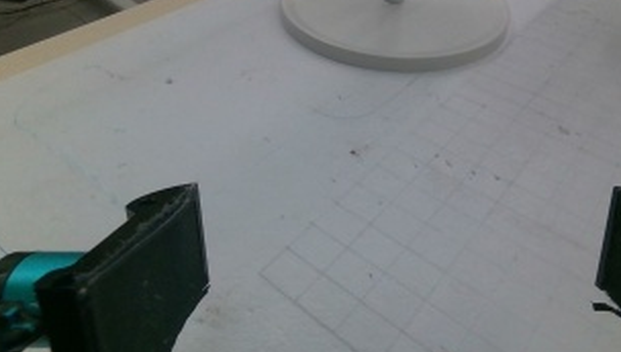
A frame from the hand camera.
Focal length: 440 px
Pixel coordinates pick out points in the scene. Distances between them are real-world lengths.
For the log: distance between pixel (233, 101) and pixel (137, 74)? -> roughly 8.4 centimeters
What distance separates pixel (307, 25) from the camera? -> roughly 37.9 centimeters
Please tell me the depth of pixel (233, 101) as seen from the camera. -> roughly 32.4 centimeters
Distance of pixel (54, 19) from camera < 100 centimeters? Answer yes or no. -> no
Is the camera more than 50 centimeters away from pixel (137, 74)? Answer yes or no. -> no
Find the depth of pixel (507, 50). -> roughly 37.1 centimeters
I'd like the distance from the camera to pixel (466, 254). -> roughly 22.1 centimeters
